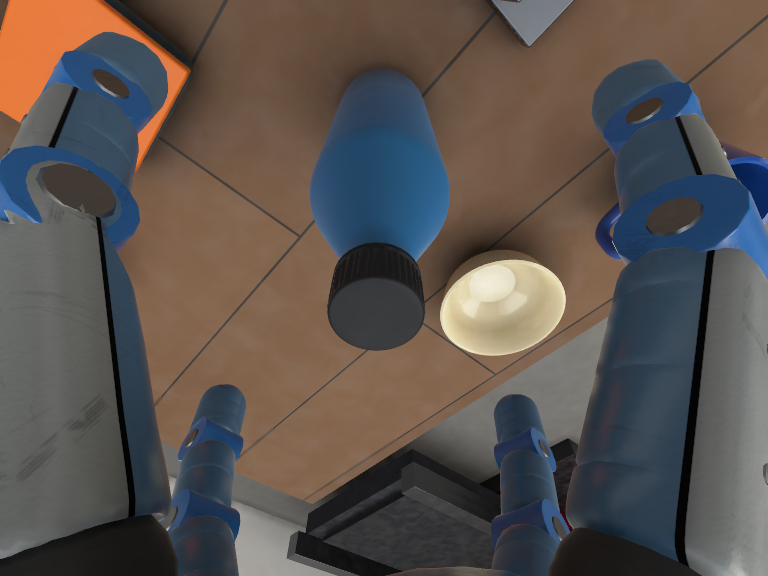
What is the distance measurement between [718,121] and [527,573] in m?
0.371

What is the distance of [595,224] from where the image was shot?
1.224 ft

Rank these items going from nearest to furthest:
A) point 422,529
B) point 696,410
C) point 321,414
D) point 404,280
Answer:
1. point 696,410
2. point 404,280
3. point 321,414
4. point 422,529

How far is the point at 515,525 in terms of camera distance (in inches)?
4.65

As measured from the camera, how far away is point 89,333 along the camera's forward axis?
4.9 cm

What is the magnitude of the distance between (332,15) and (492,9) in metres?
0.108

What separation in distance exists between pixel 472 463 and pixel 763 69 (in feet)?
6.509

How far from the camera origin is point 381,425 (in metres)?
0.550

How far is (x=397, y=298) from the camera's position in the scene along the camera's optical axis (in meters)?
0.121

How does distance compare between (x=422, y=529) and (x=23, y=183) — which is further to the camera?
(x=422, y=529)

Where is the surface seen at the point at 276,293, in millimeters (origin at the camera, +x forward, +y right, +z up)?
(421, -109, -6)

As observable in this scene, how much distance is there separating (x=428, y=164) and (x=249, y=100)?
0.677 ft

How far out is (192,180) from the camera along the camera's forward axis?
1.150ft

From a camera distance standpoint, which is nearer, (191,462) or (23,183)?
(23,183)

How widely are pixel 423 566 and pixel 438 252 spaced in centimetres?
223.0

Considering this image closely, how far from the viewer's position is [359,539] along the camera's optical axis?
1.912 m

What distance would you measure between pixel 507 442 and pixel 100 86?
15.8 centimetres

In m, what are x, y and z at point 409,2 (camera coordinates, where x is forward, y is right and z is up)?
(0.276, 0.017, 0.191)

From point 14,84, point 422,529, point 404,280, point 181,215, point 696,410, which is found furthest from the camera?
point 422,529

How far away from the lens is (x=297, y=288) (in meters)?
0.417

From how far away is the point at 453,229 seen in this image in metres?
0.377

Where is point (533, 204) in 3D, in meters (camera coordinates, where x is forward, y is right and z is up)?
(0.362, 0.131, 0.073)
